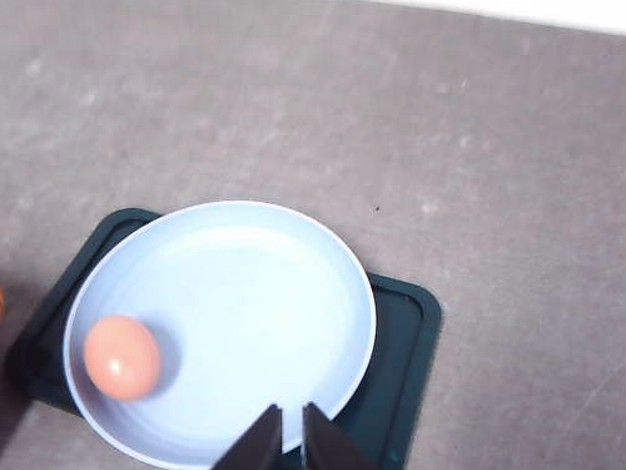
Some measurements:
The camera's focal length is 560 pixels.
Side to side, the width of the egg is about 4.4 cm.
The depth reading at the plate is 39.7 cm.
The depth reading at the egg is 33.7 cm.
